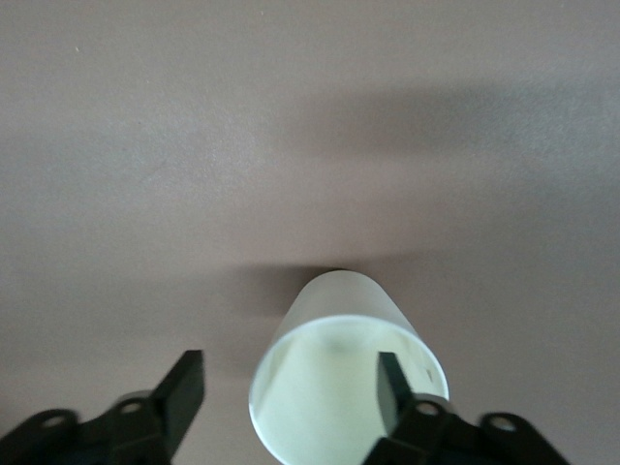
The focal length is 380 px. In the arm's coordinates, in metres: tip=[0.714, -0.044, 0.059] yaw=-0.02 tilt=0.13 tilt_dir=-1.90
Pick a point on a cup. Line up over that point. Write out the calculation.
Cup: at (315, 414)
Spot straight below the gripper: (300, 317)
Gap right in the picture ≈ 0.010 m
Gap up in the picture ≈ -0.024 m
Picture right, in the arm's axes = (cos(yaw), sin(yaw)) = (cos(-0.02), sin(-0.02)) = (1.000, -0.020)
Picture up, in the arm's axes = (-sin(yaw), cos(yaw)) = (0.020, 1.000)
Move = gap right × picture right + gap up × picture up = 0.010 × (1.000, -0.020) + (-0.024) × (0.020, 1.000) = (0.010, -0.024) m
New position = tip + move = (0.714, -0.044) + (0.010, -0.024) = (0.724, -0.068) m
Distance to move = √(0.010² + (-0.024)²) = 0.026 m
Lined up before the move (within 0.02 m)? 0.026 ≥ 0.02, so no
